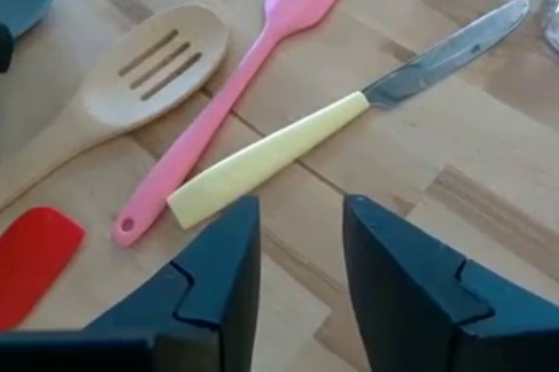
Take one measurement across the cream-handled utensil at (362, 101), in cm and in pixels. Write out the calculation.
Physical size ≈ 21.4 cm
Edge pixels: (175, 212), (529, 4)
Apparent size = √((529 − 175)² + (212 − 4)²) = 411 px
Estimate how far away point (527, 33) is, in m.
0.27
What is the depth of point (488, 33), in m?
0.27
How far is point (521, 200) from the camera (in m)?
0.23
